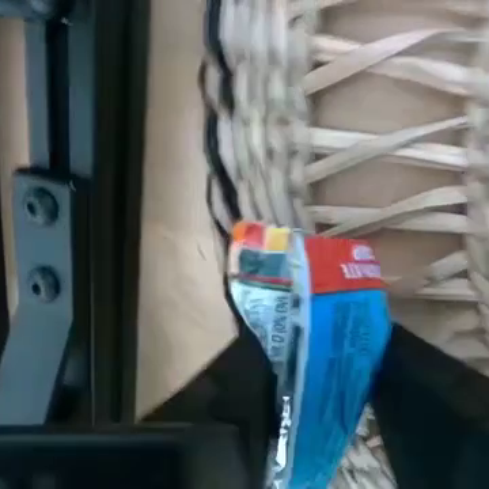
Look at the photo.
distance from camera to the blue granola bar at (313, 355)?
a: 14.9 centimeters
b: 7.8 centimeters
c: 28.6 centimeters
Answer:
b
